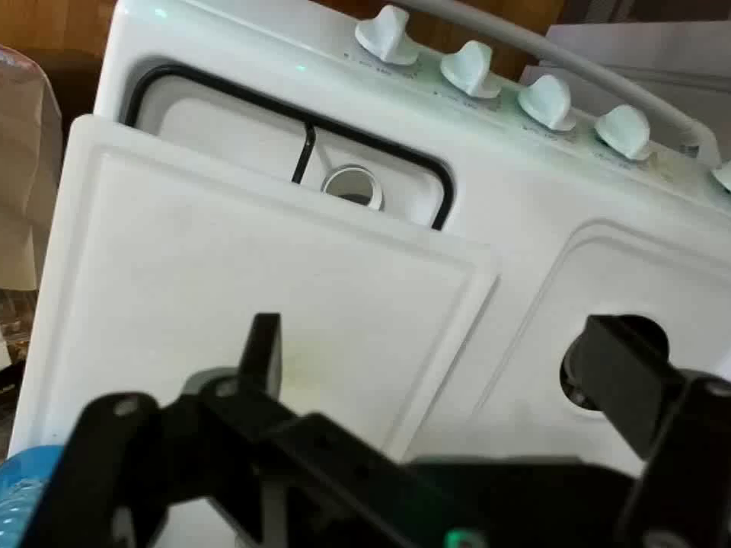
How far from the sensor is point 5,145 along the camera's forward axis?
22.82 inches

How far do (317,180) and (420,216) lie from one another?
0.08 metres

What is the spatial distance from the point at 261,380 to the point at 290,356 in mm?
281

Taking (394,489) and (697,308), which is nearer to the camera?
(394,489)

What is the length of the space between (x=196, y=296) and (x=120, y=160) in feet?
0.33

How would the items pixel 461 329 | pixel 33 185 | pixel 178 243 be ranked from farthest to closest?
pixel 33 185
pixel 461 329
pixel 178 243

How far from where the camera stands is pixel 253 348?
0.13m

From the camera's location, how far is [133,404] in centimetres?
10.4

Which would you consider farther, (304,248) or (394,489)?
(304,248)

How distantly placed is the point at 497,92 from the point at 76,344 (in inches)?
14.25

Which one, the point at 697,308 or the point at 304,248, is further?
the point at 697,308

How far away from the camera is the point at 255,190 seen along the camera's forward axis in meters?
0.35

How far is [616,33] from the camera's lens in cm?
93.0

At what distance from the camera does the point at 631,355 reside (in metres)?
0.14

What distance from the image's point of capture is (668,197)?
45.8 cm

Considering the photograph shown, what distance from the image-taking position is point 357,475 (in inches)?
3.30

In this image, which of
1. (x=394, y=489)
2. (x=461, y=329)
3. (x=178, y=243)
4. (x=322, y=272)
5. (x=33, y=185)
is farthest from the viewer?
(x=33, y=185)

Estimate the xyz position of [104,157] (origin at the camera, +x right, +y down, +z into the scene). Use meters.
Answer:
(-0.158, -0.070, 0.327)

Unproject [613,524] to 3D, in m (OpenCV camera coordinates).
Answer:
(0.036, 0.037, 0.085)

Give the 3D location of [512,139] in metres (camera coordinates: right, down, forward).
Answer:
(0.107, -0.099, 0.419)

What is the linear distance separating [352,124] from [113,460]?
332 mm

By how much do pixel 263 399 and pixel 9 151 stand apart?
615 millimetres

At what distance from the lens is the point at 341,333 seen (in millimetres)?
401
